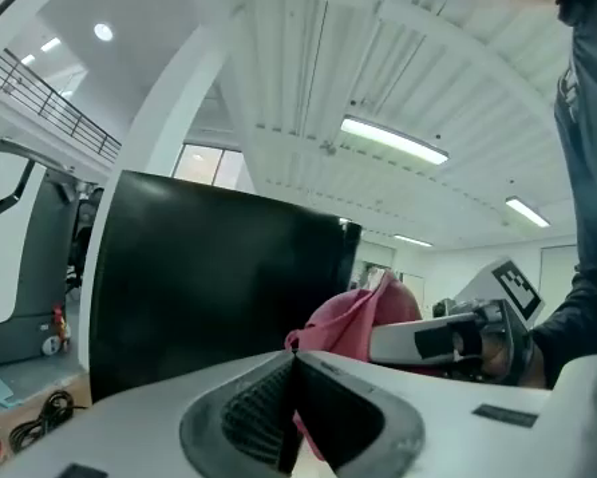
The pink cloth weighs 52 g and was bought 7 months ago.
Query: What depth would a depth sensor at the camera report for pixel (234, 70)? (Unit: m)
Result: 1.5 m.
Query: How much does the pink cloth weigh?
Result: 52 g
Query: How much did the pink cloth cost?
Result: Can't tell from the photo.
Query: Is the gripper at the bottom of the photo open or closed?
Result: Closed, with its fingertips together.
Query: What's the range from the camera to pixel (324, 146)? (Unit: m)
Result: 2.3 m.
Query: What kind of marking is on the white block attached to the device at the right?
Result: It has a black and white square marker pattern, like a fiducial tag.
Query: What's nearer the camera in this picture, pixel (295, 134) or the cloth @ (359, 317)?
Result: The cloth @ (359, 317).
